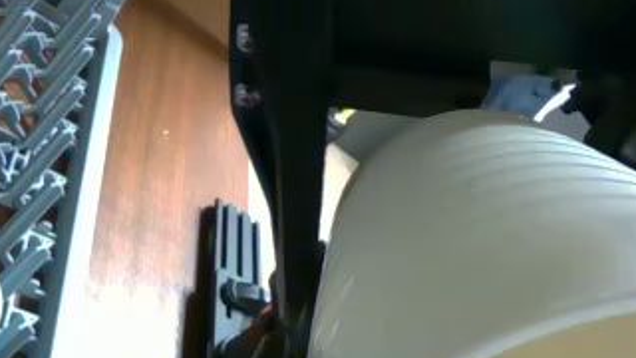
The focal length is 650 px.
The real-world distance between pixel (118, 335) and pixel (509, 146) is approximately 458 millimetres.
Of pixel (118, 140) and pixel (318, 195), the lower depth value goes to pixel (318, 195).
Looking at pixel (50, 40) and pixel (509, 146), the camera sits closer to pixel (509, 146).
In this image, the depth of pixel (118, 335) is roughly 509 millimetres.
